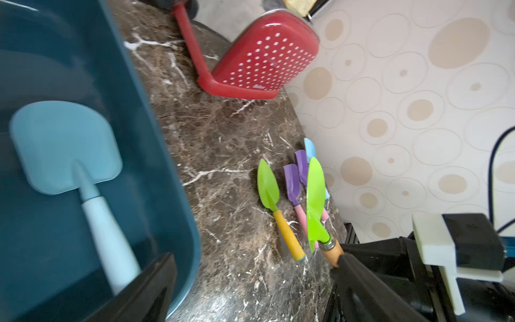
How far should you strafe to line up with the pale blue shovel at column 67, row 145, in centimetres? Return JSON. Use signs: + is right.
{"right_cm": -19.0}
How much farther forward along the gripper's axis is the pale blue shovel at column 67, row 145 than the fingertips, in centimetres? Return JSON.
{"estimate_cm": 10.7}
